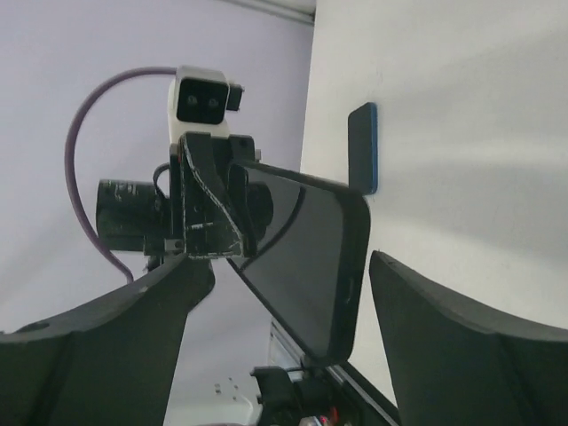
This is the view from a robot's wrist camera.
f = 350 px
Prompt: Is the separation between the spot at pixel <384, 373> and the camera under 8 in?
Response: No

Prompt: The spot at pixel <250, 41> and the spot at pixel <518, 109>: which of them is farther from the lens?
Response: The spot at pixel <250, 41>

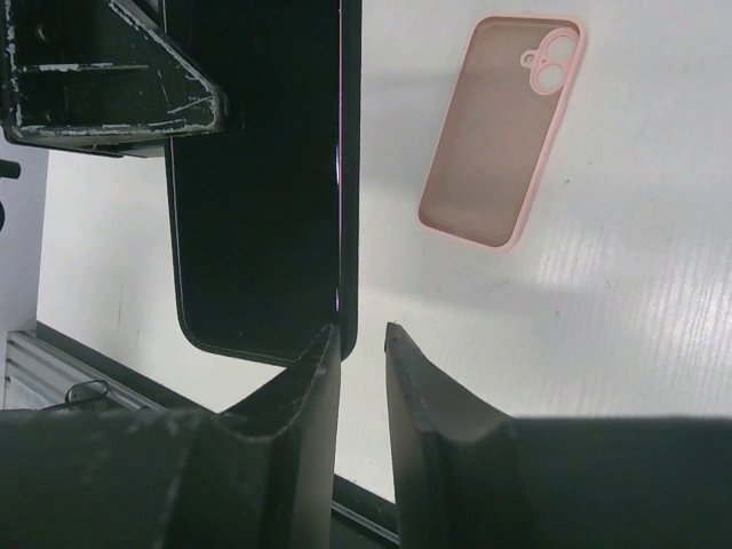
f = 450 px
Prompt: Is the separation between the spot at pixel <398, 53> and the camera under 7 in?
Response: No

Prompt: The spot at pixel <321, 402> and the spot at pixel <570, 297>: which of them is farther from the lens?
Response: The spot at pixel <570, 297>

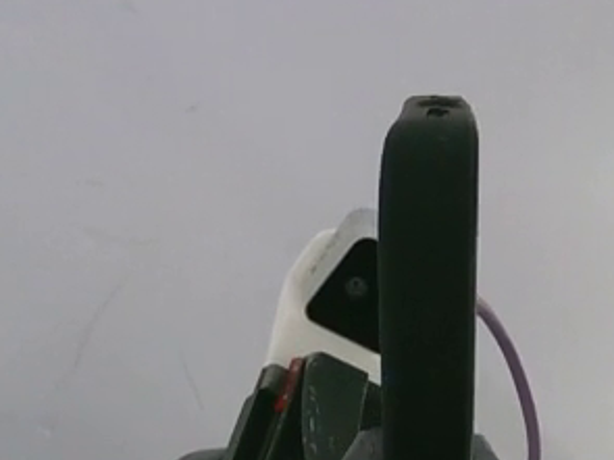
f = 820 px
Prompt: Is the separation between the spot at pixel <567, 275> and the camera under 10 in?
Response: No

